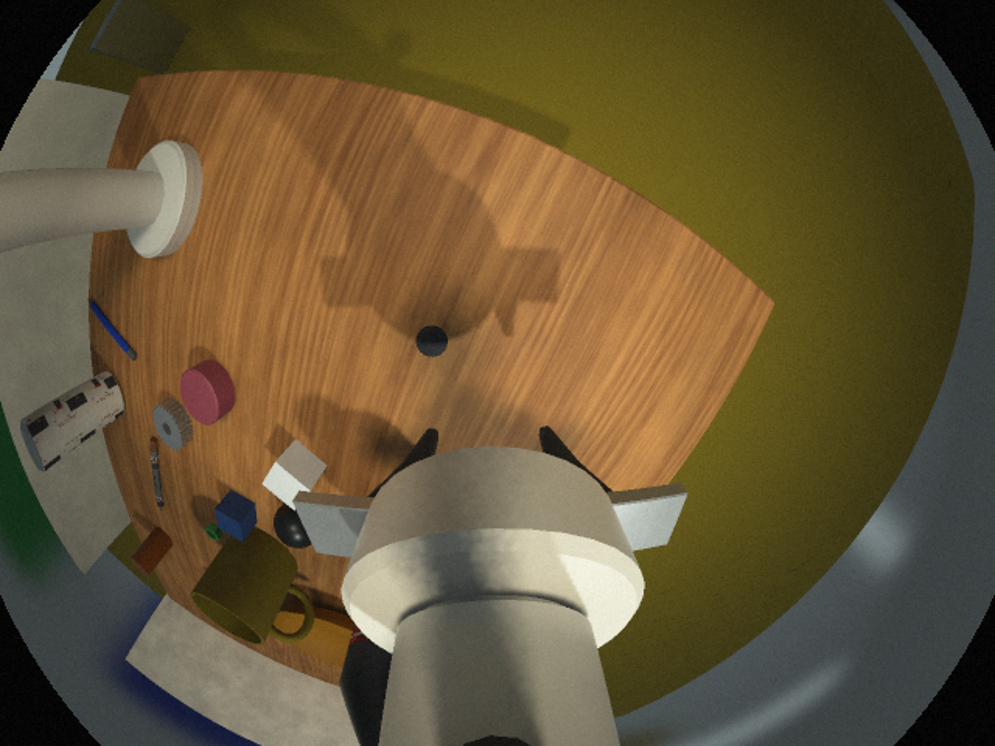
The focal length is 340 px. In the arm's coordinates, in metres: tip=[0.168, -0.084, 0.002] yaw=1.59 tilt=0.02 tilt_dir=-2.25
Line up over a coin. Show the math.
Coin: pixel (431, 341)
Spot straight below the gripper: (489, 380)
Offset right in the image ≈ -0.033 m
Offset up in the image ≈ 0.026 m
Image right, in the arm's axes = (cos(yaw), sin(yaw)) = (cos(1.59), sin(1.59)) = (-0.019, 1.000)
Image up, in the arm's axes = (-sin(yaw), cos(yaw)) = (-1.000, -0.019)
Move = offset right × image right + offset up × image up = -0.033 × (-0.019, 1.000) + 0.026 × (-1.000, -0.019) = (-0.025, -0.033) m
Target = tip + move = (0.168, -0.084) + (-0.025, -0.033) = (0.143, -0.117) m
Distance to move = √((-0.025)² + (-0.033)²) = 0.041 m
Lined up before the move (within 0.02 m)? 0.041 ≥ 0.02, so no
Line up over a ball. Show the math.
Ball: pixel (289, 527)
Spot straight below the gripper: (489, 380)
Offset right in the image ≈ -0.151 m
Offset up in the image ≈ -0.104 m
Image right, in the arm's axes = (cos(yaw), sin(yaw)) = (cos(1.59), sin(1.59)) = (-0.019, 1.000)
Image up, in the arm's axes = (-sin(yaw), cos(yaw)) = (-1.000, -0.019)
Move = offset right × image right + offset up × image up = -0.151 × (-0.019, 1.000) + (-0.104) × (-1.000, -0.019) = (0.107, -0.149) m
Target = tip + move = (0.168, -0.084) + (0.107, -0.149) = (0.275, -0.233) m
Distance to move = √(0.107² + (-0.149)²) = 0.183 m
Lined up before the move (within 0.02 m)? 0.183 ≥ 0.02, so no
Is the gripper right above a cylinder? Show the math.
Cylinder: pixel (207, 392)
Spot straight below the gripper: (489, 380)
Offset right in the image ≈ -0.197 m
Offset up in the image ≈ 0.002 m
Image right, in the arm's axes = (cos(yaw), sin(yaw)) = (cos(1.59), sin(1.59)) = (-0.019, 1.000)
Image up, in the arm's axes = (-sin(yaw), cos(yaw)) = (-1.000, -0.019)
Move = offset right × image right + offset up × image up = -0.197 × (-0.019, 1.000) + 0.002 × (-1.000, -0.019) = (0.002, -0.197) m
Target = tip + move = (0.168, -0.084) + (0.002, -0.197) = (0.170, -0.281) m
Distance to move = √(0.002² + (-0.197)²) = 0.197 m
Lined up (within 0.02 m)? 0.197 ≥ 0.02, so no
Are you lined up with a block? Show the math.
Block: pixel (237, 515)
Spot straight below the gripper: (489, 380)
Offset right in the image ≈ -0.223 m
Offset up in the image ≈ -0.117 m
Image right, in the arm's axes = (cos(yaw), sin(yaw)) = (cos(1.59), sin(1.59)) = (-0.019, 1.000)
Image up, in the arm's axes = (-sin(yaw), cos(yaw)) = (-1.000, -0.019)
Move = offset right × image right + offset up × image up = -0.223 × (-0.019, 1.000) + (-0.117) × (-1.000, -0.019) = (0.121, -0.221) m
Target = tip + move = (0.168, -0.084) + (0.121, -0.221) = (0.289, -0.305) m
Distance to move = √(0.121² + (-0.221)²) = 0.252 m
Lined up (within 0.02 m)? 0.252 ≥ 0.02, so no
